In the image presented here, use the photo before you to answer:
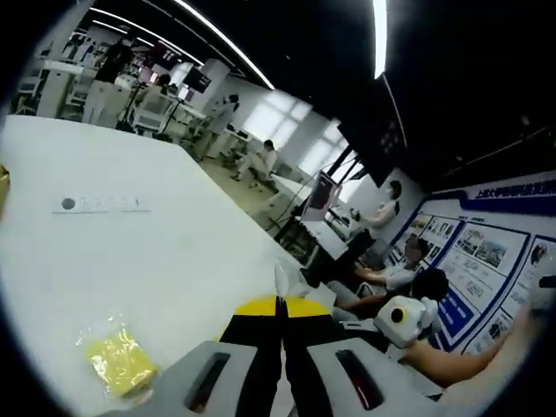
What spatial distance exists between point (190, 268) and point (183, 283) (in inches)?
2.03

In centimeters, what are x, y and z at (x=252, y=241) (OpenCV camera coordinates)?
(-9.4, 11.9, 66.2)

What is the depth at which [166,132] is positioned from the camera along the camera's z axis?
354.5cm

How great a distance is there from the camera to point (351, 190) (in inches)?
171.72

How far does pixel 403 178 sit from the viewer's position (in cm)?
376.5

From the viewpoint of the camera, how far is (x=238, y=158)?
4.475m

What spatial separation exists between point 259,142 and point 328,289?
462.9 cm

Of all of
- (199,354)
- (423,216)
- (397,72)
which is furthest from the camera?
(423,216)

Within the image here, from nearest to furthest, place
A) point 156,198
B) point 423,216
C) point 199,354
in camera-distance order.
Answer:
1. point 199,354
2. point 156,198
3. point 423,216

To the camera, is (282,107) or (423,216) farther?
(282,107)

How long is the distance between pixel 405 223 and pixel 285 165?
3.367 meters

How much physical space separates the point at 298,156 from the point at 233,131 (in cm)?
182.4

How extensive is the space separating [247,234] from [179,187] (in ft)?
1.040

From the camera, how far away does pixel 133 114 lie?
1.763 meters

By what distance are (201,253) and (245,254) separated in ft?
0.524

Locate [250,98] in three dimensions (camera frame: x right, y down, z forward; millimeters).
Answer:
(-895, -3518, 5166)

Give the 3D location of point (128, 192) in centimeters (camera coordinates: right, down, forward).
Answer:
(-43.5, -4.7, 41.0)

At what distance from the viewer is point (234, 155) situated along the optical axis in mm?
4498

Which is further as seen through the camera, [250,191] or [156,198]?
[250,191]

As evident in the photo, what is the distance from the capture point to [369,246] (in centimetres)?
204.0

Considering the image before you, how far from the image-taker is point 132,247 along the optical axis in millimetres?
301

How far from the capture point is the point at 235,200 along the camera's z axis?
2.975 metres
